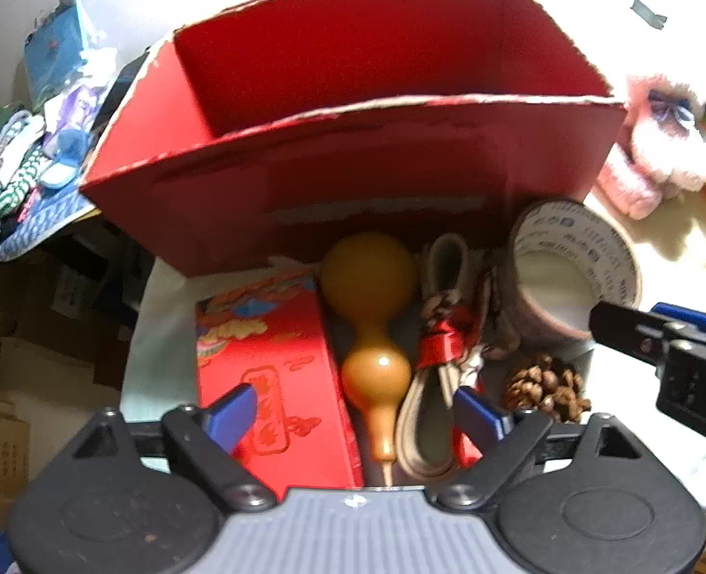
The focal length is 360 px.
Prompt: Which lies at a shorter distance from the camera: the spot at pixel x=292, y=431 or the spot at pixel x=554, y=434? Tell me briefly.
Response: The nearer one is the spot at pixel x=554, y=434.

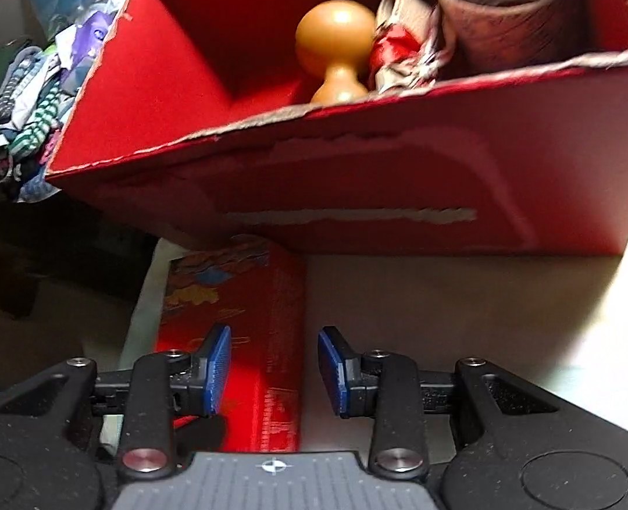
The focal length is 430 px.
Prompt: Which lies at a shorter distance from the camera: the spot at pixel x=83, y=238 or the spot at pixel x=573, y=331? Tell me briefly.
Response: The nearer one is the spot at pixel x=573, y=331.

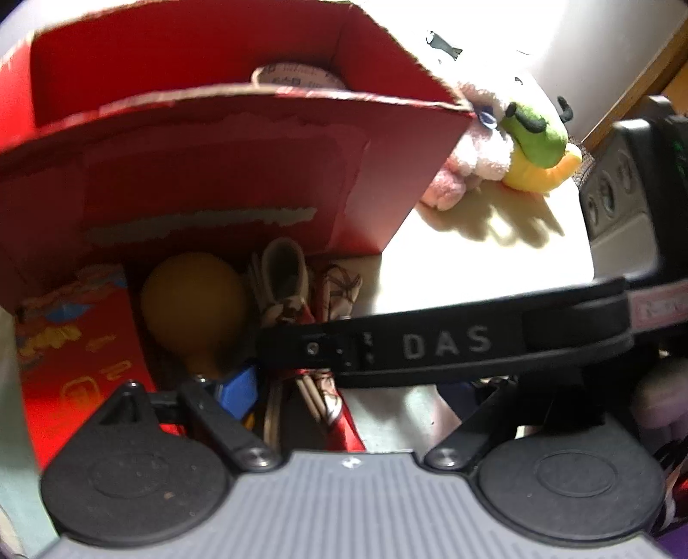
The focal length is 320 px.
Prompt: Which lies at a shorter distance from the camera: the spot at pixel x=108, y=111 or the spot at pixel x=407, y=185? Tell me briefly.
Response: The nearer one is the spot at pixel x=108, y=111.

